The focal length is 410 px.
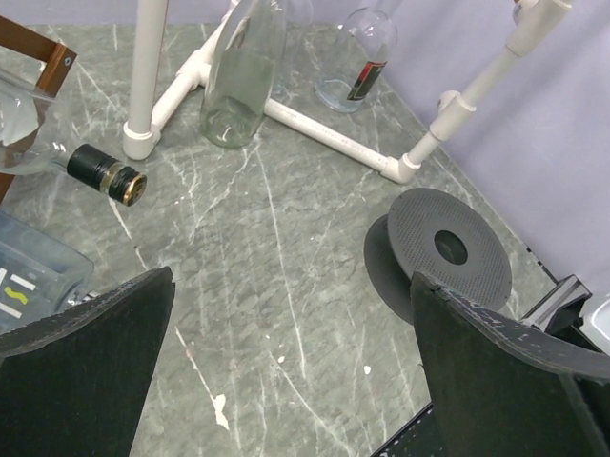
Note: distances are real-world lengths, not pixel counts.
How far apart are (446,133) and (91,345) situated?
0.584 metres

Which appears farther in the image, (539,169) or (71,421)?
(539,169)

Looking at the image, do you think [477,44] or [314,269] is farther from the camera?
[477,44]

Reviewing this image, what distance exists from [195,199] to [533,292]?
0.556 m

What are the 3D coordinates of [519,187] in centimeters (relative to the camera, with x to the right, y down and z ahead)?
(40.2, -7.7, 76.3)

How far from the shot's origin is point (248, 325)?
0.457 meters

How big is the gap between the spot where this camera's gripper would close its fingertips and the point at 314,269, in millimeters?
383

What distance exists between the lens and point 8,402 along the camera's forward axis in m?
0.068

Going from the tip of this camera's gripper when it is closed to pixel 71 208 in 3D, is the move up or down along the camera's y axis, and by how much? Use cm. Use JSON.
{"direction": "up", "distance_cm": 4.0}

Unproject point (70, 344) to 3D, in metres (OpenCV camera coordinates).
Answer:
(-0.049, 0.024, 0.086)

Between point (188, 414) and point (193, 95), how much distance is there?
0.448 m

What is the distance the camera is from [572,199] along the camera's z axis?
70.1cm

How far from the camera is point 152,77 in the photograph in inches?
16.55

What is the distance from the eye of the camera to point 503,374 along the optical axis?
7.8cm

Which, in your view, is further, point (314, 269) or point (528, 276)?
point (528, 276)

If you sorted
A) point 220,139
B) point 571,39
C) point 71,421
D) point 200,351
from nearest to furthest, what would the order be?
1. point 71,421
2. point 200,351
3. point 220,139
4. point 571,39

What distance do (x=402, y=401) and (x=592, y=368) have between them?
0.454 m

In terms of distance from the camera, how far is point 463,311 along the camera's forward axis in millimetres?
102

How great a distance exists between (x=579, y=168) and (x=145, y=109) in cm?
67.3

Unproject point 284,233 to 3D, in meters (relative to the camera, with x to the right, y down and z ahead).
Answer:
(-0.027, 0.007, 0.545)

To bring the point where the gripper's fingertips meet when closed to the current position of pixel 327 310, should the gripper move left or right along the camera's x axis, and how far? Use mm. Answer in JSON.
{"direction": "right", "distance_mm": 33}

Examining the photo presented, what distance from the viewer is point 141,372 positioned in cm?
12.2

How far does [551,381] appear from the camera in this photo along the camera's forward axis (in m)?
0.063

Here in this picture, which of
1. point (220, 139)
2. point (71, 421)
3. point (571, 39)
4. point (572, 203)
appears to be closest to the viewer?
point (71, 421)

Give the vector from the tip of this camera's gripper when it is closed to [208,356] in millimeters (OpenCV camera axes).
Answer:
(-94, 113, 273)

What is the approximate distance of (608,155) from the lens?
64.2cm

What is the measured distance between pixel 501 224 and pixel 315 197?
373 mm
